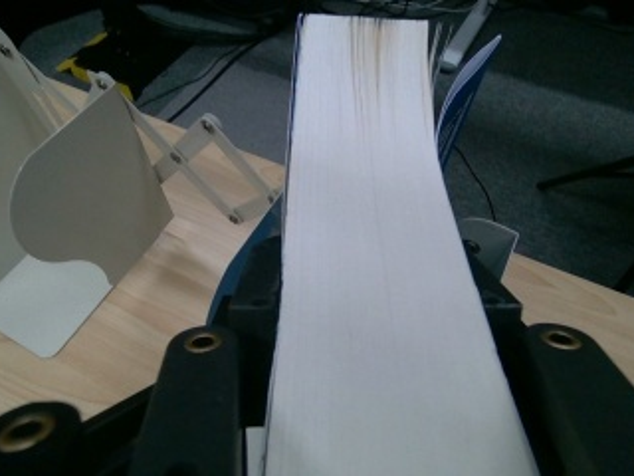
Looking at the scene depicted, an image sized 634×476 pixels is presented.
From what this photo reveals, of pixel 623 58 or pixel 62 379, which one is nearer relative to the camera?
pixel 62 379

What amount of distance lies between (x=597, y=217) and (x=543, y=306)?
995 mm

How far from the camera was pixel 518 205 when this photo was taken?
1174mm

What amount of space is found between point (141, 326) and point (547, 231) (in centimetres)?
109.4

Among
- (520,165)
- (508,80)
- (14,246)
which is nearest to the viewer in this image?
(14,246)

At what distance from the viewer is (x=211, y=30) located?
1601mm

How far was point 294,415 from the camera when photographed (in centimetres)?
6.4

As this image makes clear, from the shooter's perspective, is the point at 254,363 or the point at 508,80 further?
the point at 508,80

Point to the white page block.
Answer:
(375, 246)

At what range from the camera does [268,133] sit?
1.388 metres

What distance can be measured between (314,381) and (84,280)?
1.127 feet

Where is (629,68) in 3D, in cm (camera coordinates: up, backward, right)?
(58.8, -147.8, 108.2)

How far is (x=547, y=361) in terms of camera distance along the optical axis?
0.206 ft

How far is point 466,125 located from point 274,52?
765 millimetres

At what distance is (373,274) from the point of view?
0.079m

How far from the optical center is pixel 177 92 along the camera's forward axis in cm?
149.4

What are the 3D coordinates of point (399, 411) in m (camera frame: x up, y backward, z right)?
(-0.026, -0.064, 0.012)

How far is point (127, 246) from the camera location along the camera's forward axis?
32.3 cm
